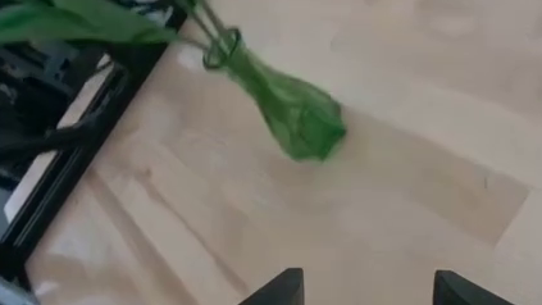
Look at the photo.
> What's the left-right, up-down, front-back correction to get the jaws on the green vase at (300, 112)?
3.6 centimetres to the left; 1.4 centimetres up; 24.8 centimetres forward
